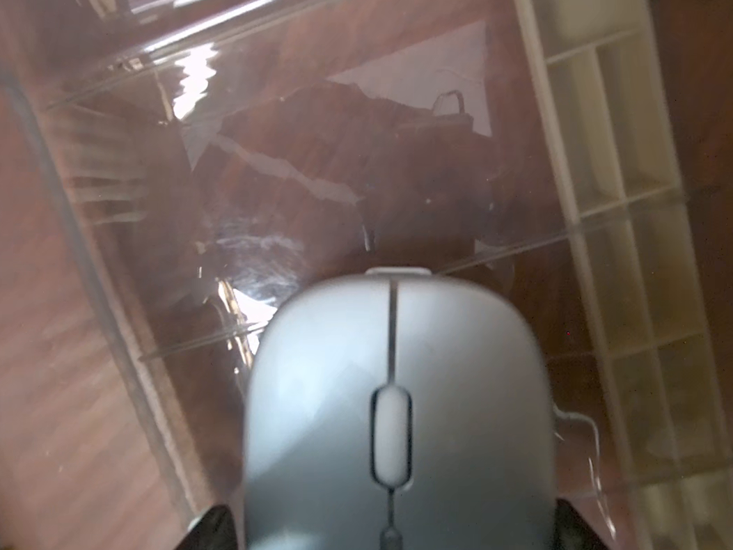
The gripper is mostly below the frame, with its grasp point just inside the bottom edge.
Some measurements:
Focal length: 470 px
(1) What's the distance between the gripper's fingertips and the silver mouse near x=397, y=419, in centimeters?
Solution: 3.5 cm.
